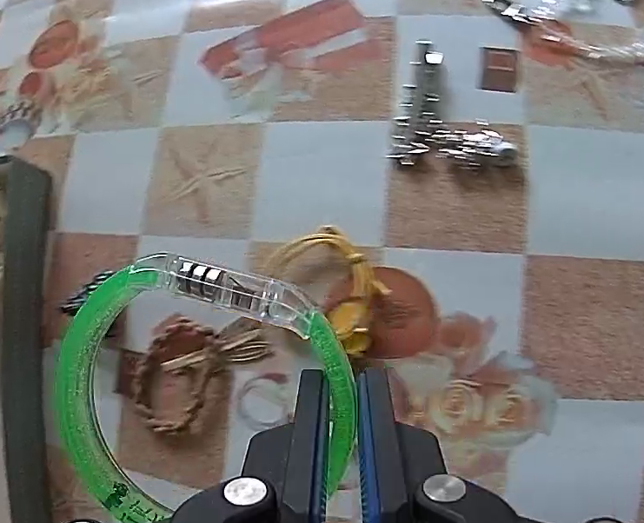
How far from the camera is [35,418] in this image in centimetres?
27.3

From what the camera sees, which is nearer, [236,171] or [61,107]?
[236,171]

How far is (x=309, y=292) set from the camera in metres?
0.253

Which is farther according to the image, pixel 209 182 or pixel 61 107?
pixel 61 107

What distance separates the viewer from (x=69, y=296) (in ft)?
0.949

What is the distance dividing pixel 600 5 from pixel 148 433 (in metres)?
0.335

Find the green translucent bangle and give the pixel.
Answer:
(196,381)

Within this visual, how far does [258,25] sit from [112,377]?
0.706ft

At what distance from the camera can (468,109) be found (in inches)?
9.78

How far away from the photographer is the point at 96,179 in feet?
0.980

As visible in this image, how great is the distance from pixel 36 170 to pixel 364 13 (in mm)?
218

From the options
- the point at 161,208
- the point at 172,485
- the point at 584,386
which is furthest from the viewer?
the point at 161,208

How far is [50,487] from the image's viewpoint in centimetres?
27.2

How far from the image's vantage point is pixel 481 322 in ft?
0.756

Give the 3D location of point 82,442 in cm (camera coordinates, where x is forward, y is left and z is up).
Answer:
(12.7, 6.4, -4.8)

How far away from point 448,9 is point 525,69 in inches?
2.16

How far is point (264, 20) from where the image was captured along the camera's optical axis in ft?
0.946

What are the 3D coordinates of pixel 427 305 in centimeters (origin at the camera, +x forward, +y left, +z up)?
(23.8, -4.7, -2.0)
